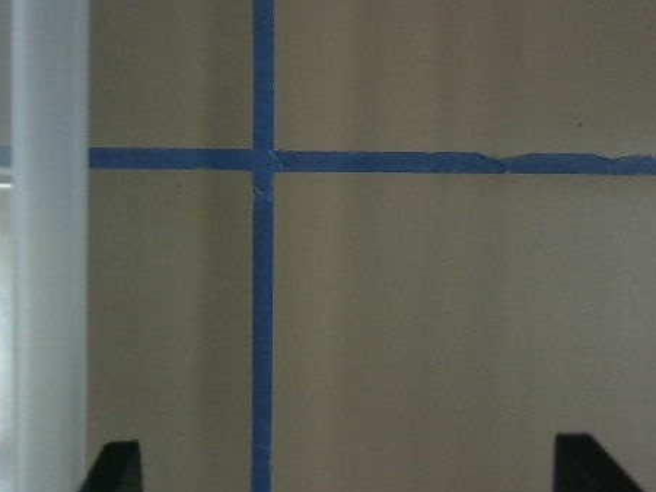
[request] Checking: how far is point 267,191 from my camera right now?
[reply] around 31.9cm
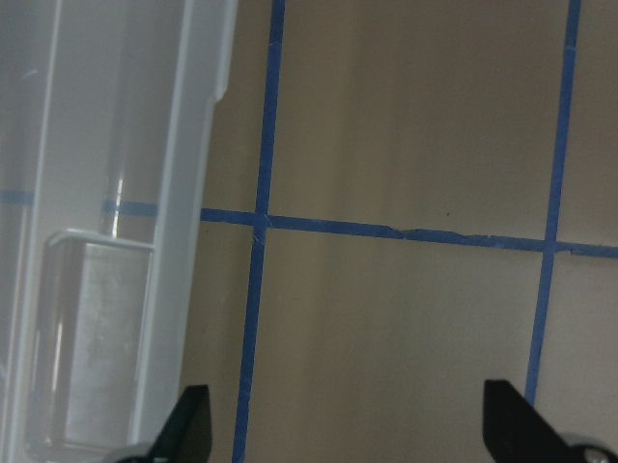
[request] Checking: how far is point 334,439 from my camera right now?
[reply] around 36.9cm
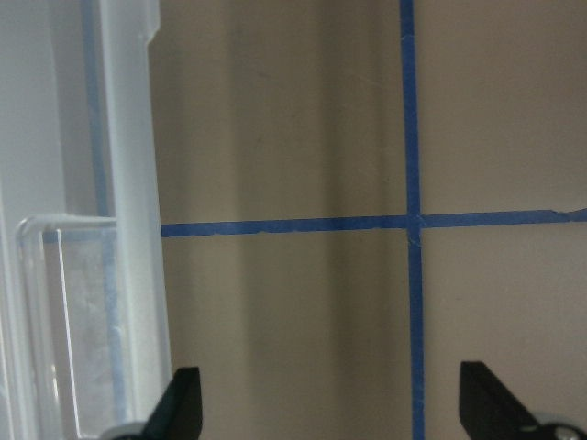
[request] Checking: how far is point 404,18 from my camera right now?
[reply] around 31.0cm
